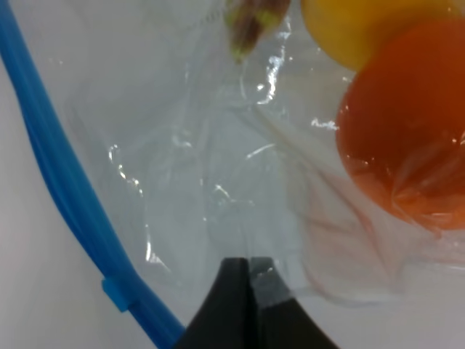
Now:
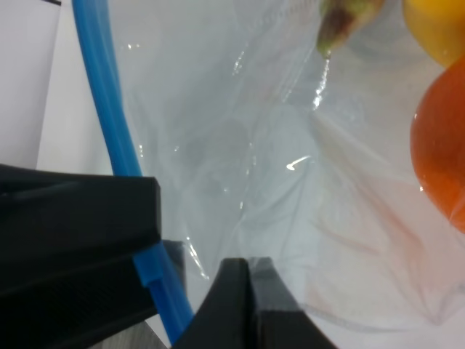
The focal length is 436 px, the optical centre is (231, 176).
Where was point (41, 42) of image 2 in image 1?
out of view
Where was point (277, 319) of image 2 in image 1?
on the gripper
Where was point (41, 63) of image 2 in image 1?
out of view
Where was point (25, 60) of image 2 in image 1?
out of view
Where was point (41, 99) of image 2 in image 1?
out of view
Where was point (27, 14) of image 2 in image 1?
out of view
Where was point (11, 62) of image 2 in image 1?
out of view
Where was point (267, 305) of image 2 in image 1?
on the gripper
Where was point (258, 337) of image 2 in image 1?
on the gripper
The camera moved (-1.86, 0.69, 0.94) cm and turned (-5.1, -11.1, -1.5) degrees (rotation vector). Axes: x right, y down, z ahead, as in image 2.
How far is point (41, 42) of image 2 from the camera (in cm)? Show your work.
Same point in image 1: out of view, so can't triangulate
Depth ~ 61.1 cm
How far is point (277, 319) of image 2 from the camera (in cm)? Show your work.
Same point in image 1: it moves with the camera, so can't triangulate
Depth ~ 8.5 cm
